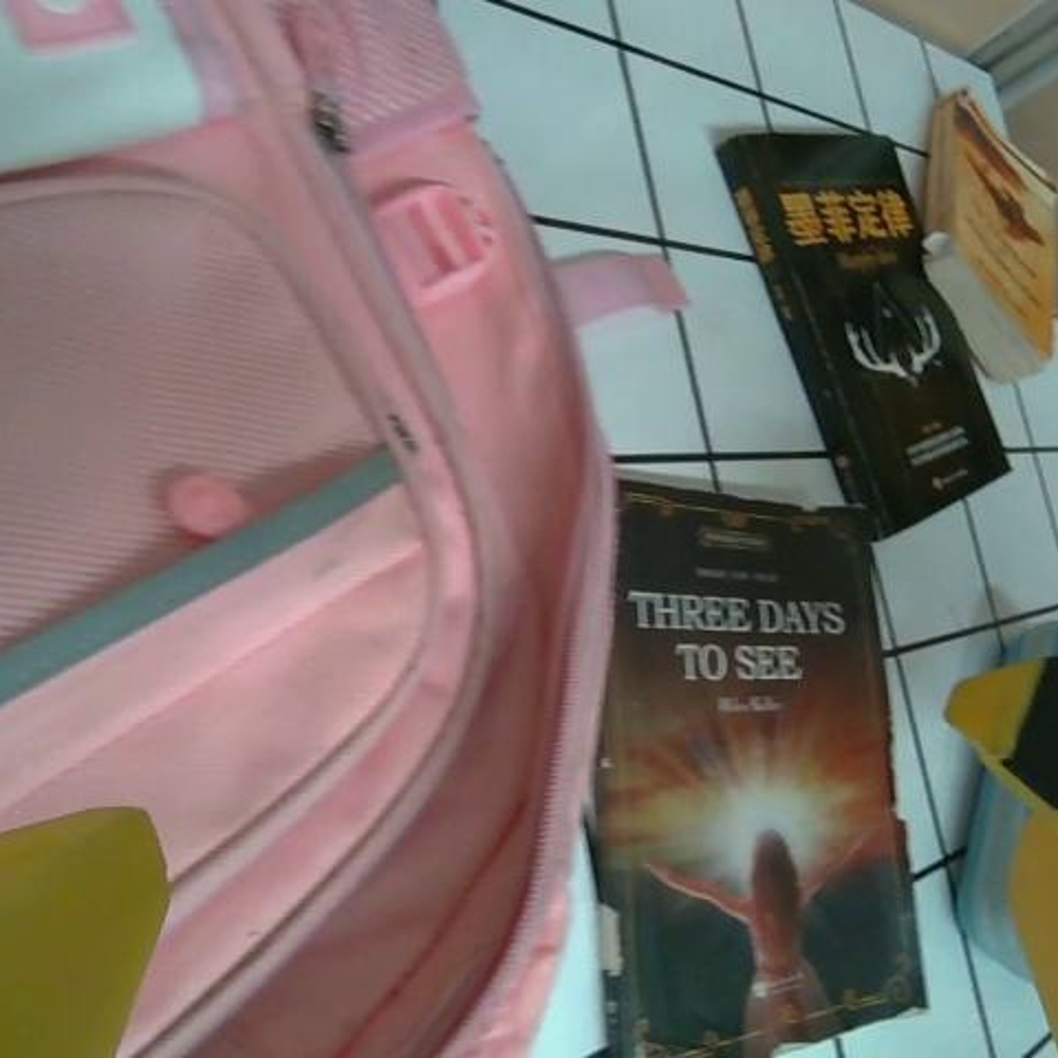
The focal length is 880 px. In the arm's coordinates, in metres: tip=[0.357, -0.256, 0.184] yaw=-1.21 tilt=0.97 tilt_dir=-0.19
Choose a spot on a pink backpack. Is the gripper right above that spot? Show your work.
Pink backpack: at (208, 441)
Where the gripper would land: (238, 835)
Error right in the picture: about -0.017 m
Error up in the picture: about 0.087 m
Picture right, in the arm's axes = (cos(yaw), sin(yaw)) = (cos(-1.21), sin(-1.21)) = (0.353, -0.936)
Picture up, in the arm's axes = (-sin(yaw), cos(yaw)) = (0.936, 0.353)
Move = error right * picture right + error up * picture up = -0.017 * (0.353, -0.936) + 0.087 * (0.936, 0.353) = (0.075, 0.047) m
Goal = tip + move = (0.357, -0.256) + (0.075, 0.047) = (0.432, -0.209) m
Distance to move = sqrt(0.075^2 + 0.047^2) = 0.089 m
Lined up (within 0.02 m)? 0.089 >= 0.02, so no
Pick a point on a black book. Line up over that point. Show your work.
Black book: at (867, 331)
Where the gripper would land: (238, 835)
Error right in the picture: about 0.292 m
Error up in the picture: about 0.241 m
Picture right, in the arm's axes = (cos(yaw), sin(yaw)) = (cos(-1.21), sin(-1.21)) = (0.353, -0.936)
Picture up, in the arm's axes = (-sin(yaw), cos(yaw)) = (0.936, 0.353)
Move = error right * picture right + error up * picture up = 0.292 * (0.353, -0.936) + 0.241 * (0.936, 0.353) = (0.329, -0.188) m
Goal = tip + move = (0.357, -0.256) + (0.329, -0.188) = (0.686, -0.444) m
Distance to move = sqrt(0.329^2 + (-0.188)^2) = 0.379 m
Lined up to begin with (within 0.02 m)? 0.379 >= 0.02, so no
